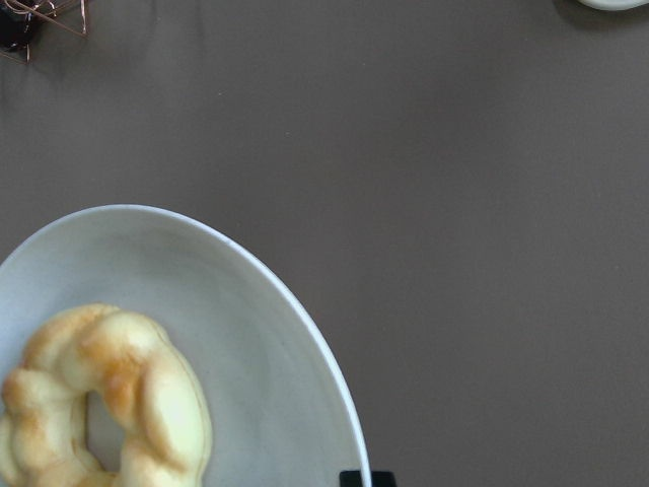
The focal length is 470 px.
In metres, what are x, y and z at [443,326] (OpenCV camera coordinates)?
(0.081, 0.058, 0.322)

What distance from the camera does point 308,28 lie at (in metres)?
0.37

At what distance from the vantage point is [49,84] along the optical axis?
0.49 m

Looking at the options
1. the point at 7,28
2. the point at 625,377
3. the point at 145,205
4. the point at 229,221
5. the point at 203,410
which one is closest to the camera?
the point at 203,410

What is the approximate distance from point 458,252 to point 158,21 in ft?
1.12

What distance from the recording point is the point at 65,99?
0.48 meters

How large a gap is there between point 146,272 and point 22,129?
432 millimetres

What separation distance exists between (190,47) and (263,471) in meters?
0.37

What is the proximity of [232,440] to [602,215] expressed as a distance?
0.25 meters

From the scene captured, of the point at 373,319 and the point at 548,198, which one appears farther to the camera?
the point at 373,319

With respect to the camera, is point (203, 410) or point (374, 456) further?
point (374, 456)

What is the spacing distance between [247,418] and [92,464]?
66mm

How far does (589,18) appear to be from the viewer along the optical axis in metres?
0.29

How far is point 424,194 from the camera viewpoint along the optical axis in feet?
1.08

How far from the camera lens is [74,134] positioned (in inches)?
18.52

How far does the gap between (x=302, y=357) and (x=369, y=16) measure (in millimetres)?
285

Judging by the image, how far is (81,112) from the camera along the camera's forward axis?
1.535 feet

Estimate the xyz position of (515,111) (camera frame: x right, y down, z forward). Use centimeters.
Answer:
(12.5, -8.6, 30.8)

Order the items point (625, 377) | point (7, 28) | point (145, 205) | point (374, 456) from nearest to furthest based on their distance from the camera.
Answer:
point (625, 377), point (374, 456), point (145, 205), point (7, 28)

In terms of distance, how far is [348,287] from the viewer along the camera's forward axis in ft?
1.15

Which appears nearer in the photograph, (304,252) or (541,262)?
(541,262)

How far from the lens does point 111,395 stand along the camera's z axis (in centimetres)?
16.6

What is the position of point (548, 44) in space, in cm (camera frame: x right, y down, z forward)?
(14.3, -12.8, 30.2)
